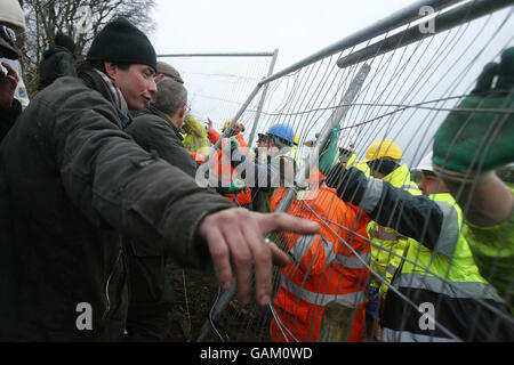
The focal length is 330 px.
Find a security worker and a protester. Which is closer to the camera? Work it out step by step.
Security worker: at (323, 266), depth ≈ 153.9 cm
Protester: at (141, 262), depth ≈ 182.3 cm
Comparison: 153.9 < 182.3
Answer: security worker
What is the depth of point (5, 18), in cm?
161.5
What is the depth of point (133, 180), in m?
0.807
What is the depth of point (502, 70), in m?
0.876
